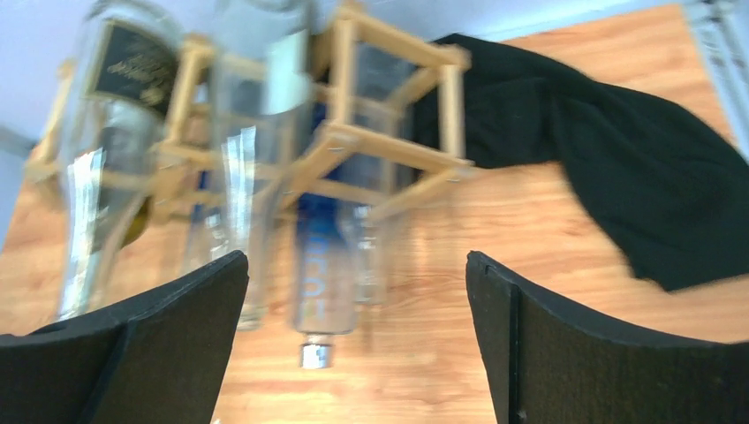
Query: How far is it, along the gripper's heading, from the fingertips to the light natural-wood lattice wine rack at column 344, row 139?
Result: 0.129 m
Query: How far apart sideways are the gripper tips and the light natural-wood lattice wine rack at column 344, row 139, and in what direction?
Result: 0.013 m left
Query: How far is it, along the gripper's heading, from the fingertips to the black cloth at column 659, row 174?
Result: 0.206 m
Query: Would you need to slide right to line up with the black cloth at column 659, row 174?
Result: yes
